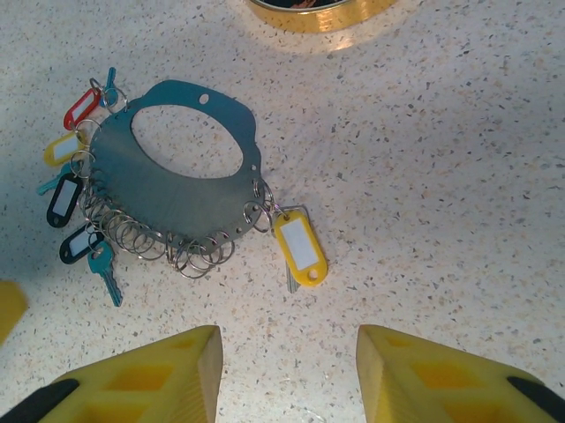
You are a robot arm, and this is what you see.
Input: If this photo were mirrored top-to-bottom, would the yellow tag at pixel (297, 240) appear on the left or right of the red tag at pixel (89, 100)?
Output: right
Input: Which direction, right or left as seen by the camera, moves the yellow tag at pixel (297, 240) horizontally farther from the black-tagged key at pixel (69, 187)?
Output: right
